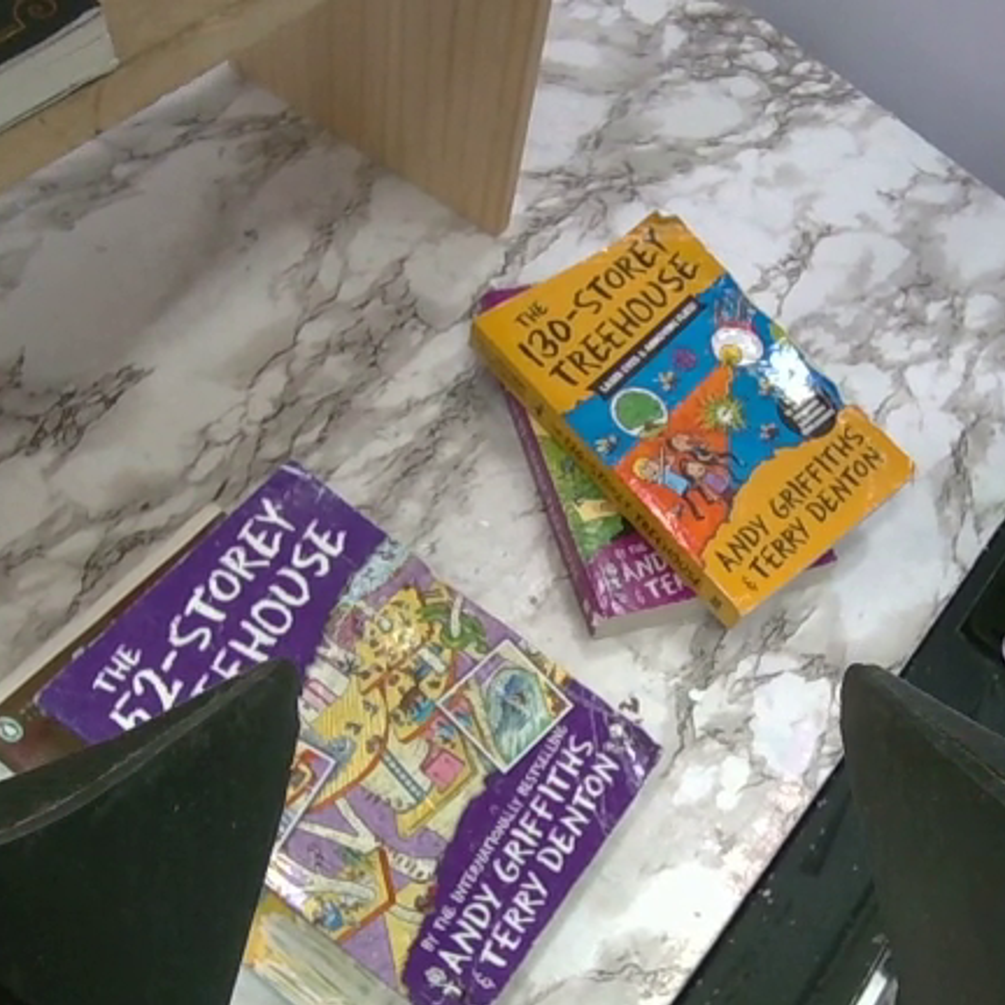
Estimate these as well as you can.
> Which is the far one, the purple book located at (466,778) or the orange-yellow book located at (729,452)?
The orange-yellow book.
> How far back from the lens is the wooden shelf leg located at (424,82) in cm?
48.4 centimeters.
> How much length does the orange-yellow book located at (729,452) have in cm?
19.7 centimeters.
